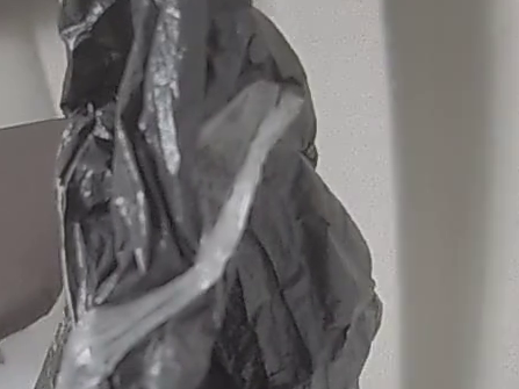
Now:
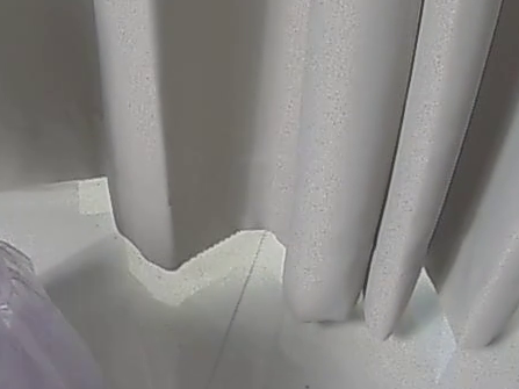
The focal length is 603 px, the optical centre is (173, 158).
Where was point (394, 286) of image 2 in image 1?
out of view
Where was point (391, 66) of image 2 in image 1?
out of view
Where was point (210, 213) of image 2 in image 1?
out of view
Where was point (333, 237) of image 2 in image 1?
out of view
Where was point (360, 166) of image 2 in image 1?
out of view
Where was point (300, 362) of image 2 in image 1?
out of view
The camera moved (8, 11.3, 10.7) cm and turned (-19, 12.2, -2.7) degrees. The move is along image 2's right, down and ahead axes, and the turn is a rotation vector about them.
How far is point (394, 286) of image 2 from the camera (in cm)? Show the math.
Match in image 1: out of view, so can't triangulate
Estimated depth ≈ 42.0 cm
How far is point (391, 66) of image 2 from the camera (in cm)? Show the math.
Match in image 1: out of view, so can't triangulate
Estimated depth ≈ 32.0 cm
